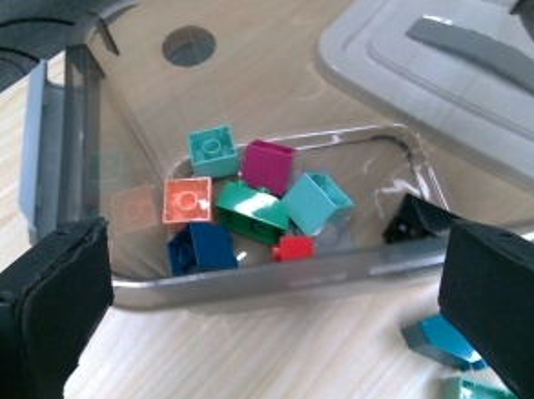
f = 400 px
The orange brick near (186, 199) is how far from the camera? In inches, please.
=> ~10.6 inches
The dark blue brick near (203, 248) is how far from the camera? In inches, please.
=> ~9.6 inches
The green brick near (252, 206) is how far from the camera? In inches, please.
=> ~9.9 inches
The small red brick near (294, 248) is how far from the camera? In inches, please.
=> ~9.3 inches
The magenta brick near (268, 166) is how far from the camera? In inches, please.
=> ~10.4 inches
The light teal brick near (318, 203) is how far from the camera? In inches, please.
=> ~9.7 inches
